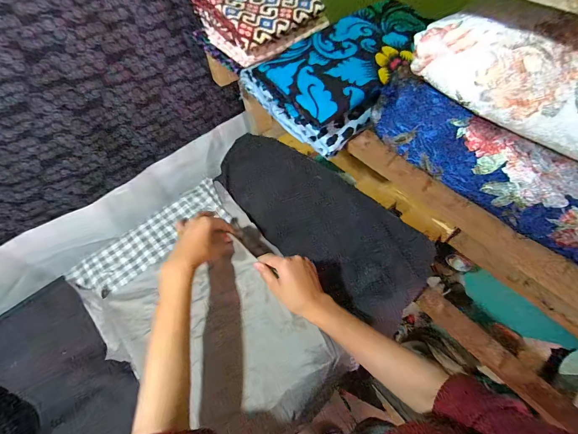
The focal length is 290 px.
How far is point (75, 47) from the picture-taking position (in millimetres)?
511

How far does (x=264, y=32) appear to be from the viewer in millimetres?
455

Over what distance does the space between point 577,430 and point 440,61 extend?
0.528 meters

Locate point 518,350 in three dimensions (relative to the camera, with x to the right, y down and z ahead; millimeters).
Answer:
(523, 304, 662)

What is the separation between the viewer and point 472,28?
0.869 feet

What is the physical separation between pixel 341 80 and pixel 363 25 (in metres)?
0.129

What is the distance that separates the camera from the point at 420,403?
0.362 meters

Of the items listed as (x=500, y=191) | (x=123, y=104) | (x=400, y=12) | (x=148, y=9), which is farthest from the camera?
(x=123, y=104)

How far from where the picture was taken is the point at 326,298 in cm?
42.6

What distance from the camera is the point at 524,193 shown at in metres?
0.289

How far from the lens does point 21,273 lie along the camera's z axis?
72.0 centimetres

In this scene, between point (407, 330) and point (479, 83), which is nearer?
point (479, 83)

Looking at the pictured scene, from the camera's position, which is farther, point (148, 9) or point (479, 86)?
point (148, 9)

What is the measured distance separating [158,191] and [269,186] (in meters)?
0.374

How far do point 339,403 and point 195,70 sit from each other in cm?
122.2

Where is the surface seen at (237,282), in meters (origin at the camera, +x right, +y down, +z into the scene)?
(-0.089, 0.114, 0.504)

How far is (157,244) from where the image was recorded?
1.922ft

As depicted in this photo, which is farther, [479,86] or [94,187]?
[94,187]

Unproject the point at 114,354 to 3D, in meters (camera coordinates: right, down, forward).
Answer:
(-0.295, 0.231, 0.490)

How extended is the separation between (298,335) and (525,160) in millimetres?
376

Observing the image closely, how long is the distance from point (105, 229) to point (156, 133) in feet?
1.059

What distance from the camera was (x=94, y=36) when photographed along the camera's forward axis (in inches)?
20.50

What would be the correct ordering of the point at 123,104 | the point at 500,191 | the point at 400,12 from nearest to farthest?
the point at 500,191, the point at 400,12, the point at 123,104
